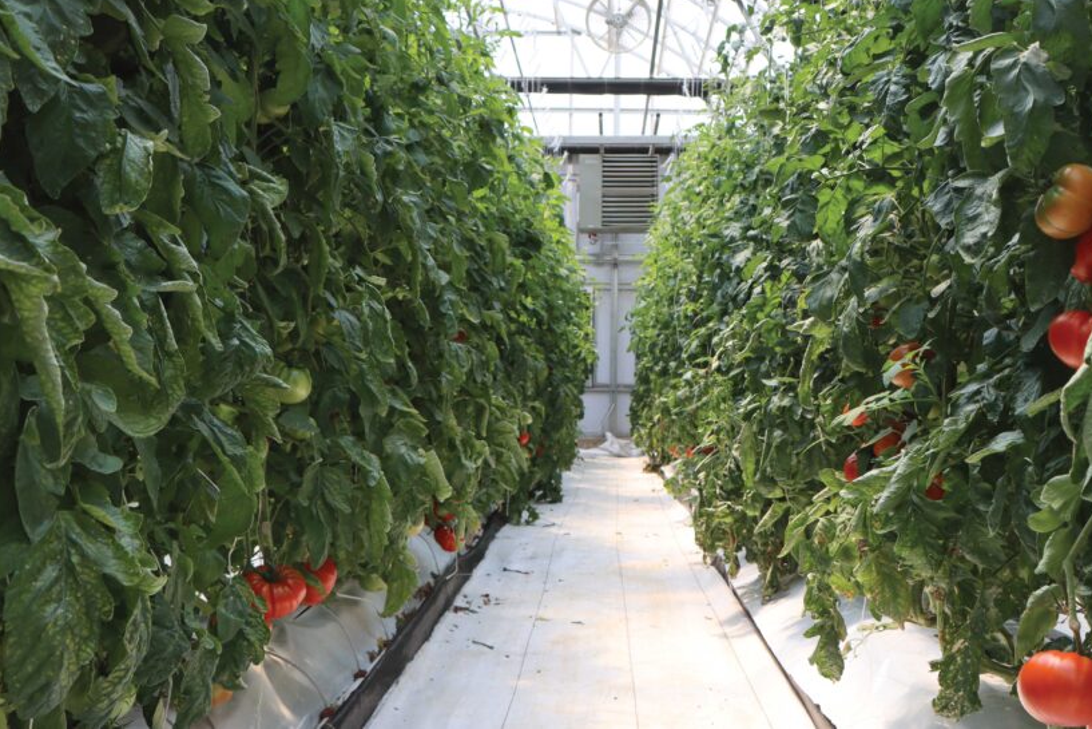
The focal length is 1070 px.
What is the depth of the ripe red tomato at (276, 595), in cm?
164.6
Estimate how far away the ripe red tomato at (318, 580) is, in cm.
186.6
